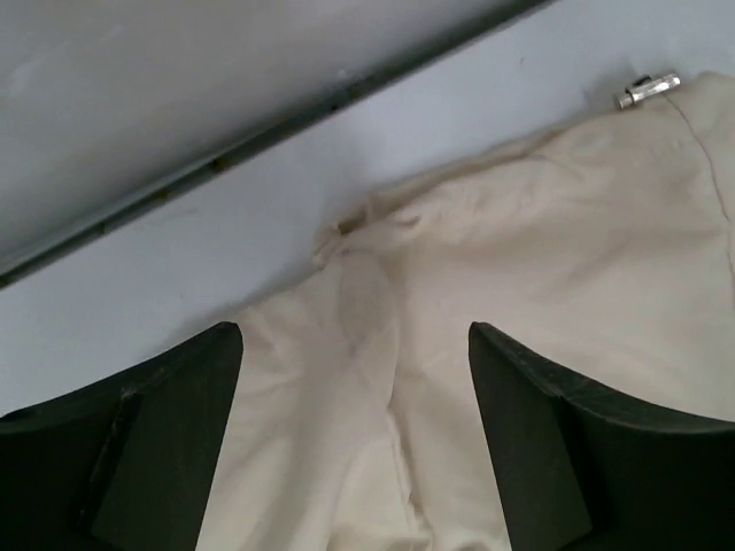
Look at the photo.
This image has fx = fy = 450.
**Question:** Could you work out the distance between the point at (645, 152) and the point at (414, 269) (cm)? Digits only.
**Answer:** 13

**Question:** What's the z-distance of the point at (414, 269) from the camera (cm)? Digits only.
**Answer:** 24

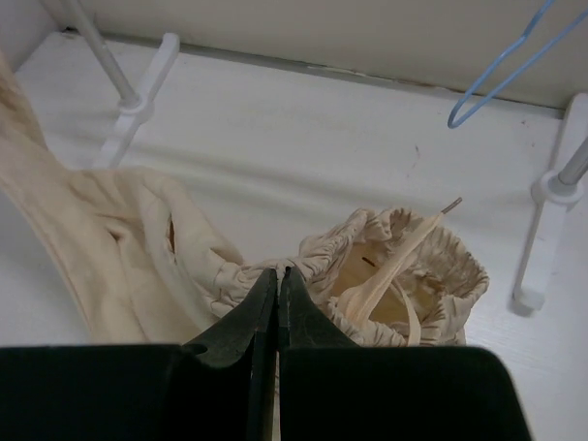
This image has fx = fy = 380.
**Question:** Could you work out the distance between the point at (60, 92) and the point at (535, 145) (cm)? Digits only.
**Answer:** 86

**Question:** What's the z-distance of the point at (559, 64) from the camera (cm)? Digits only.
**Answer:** 57

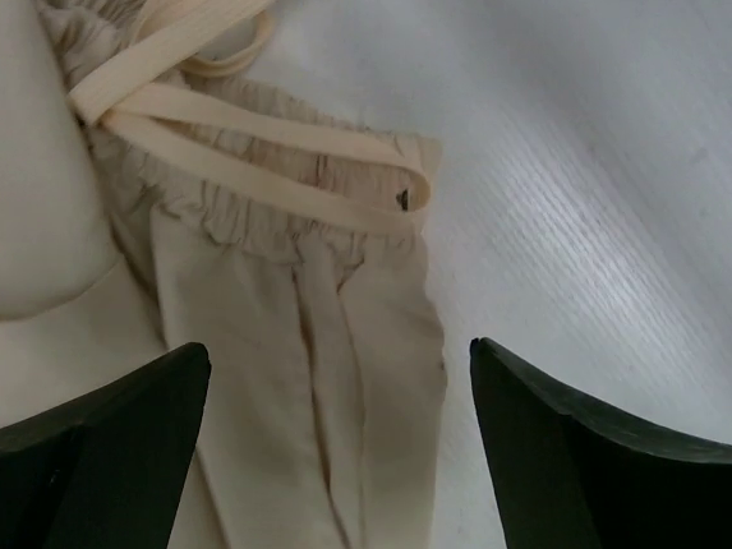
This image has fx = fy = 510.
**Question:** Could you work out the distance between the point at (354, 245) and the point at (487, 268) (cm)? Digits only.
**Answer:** 5

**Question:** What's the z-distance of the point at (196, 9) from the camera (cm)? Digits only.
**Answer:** 18

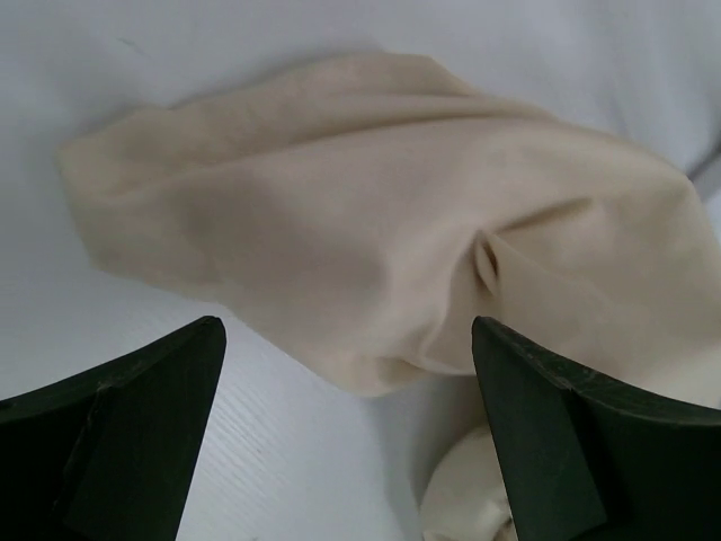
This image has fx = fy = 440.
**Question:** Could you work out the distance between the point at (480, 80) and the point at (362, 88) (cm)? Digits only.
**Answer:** 6

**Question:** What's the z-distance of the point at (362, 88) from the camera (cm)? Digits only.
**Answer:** 20

